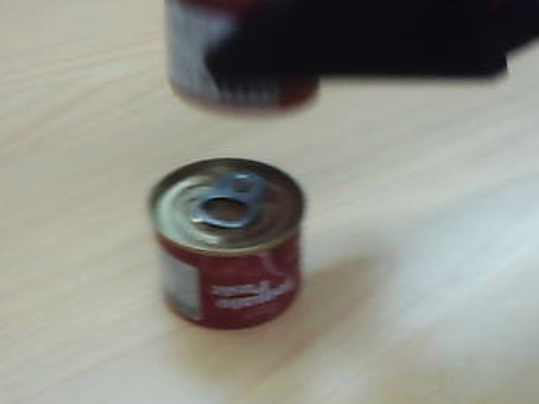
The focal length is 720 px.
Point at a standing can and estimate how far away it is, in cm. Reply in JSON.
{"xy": [228, 248], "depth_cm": 23.5}
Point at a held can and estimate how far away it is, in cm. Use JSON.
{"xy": [190, 40], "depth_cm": 22.6}
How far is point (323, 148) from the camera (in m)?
0.349
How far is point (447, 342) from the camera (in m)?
0.258
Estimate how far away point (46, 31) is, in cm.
43.1
